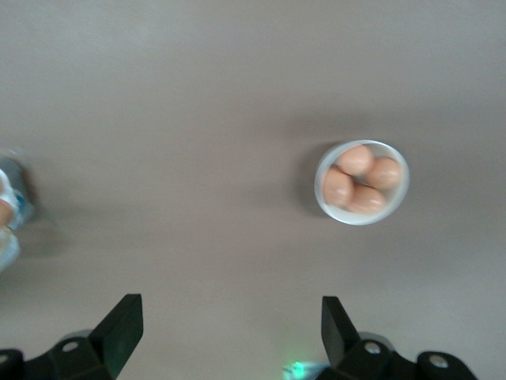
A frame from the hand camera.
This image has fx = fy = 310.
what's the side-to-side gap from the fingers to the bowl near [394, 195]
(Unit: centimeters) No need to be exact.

right: 20 cm

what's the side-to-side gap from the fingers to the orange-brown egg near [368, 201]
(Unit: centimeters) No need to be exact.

right: 17 cm

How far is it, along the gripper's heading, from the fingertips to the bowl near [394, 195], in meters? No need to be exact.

0.26 m

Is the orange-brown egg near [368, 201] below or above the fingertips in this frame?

above

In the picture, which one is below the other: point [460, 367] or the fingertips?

point [460, 367]

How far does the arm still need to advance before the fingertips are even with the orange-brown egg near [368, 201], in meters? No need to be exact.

0.25 m

